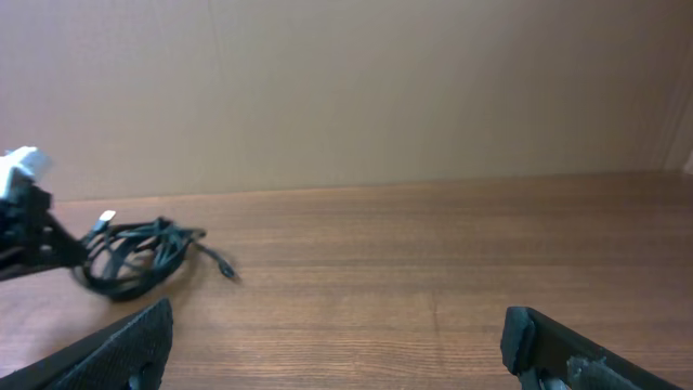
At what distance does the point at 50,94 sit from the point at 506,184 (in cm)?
78.9

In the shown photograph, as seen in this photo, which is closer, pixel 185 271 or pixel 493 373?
pixel 493 373

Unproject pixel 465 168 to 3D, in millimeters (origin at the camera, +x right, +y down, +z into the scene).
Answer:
(214, -45, 614)

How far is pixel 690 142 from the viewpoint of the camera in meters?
0.573

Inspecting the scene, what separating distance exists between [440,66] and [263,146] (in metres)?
0.319

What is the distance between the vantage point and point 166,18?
20.84 inches

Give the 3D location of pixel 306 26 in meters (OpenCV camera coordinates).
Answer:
(-0.054, -0.251, 0.525)

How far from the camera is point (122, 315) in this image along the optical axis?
1.230ft

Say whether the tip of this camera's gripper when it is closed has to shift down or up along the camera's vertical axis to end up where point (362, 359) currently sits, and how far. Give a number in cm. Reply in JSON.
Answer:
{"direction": "down", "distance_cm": 10.8}

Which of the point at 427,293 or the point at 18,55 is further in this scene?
the point at 18,55

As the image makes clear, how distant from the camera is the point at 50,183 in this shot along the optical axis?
66.9 cm

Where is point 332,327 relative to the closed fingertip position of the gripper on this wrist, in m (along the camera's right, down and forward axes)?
(-0.010, 0.094, 0.243)

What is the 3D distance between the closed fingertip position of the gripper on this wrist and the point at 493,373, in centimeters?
24.9

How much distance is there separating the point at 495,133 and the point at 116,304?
1.929 ft

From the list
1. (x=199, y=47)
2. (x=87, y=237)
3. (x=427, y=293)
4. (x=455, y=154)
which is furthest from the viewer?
(x=455, y=154)

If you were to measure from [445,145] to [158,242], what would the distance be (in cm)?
46.3

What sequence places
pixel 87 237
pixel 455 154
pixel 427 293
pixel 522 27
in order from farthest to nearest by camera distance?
pixel 455 154, pixel 522 27, pixel 87 237, pixel 427 293

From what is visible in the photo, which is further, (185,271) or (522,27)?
(522,27)

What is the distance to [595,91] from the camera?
0.544 meters

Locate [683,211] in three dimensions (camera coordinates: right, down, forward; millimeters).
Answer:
(464, 24, 474)

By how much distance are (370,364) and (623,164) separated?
579 mm

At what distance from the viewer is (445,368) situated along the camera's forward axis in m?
0.289

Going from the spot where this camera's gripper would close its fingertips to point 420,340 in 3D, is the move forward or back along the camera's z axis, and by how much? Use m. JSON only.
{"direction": "forward", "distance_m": 0.221}

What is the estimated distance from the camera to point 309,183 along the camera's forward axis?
0.642 meters

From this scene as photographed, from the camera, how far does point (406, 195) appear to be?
58.2 cm

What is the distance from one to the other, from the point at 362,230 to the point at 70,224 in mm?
491

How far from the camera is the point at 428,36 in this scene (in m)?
0.521
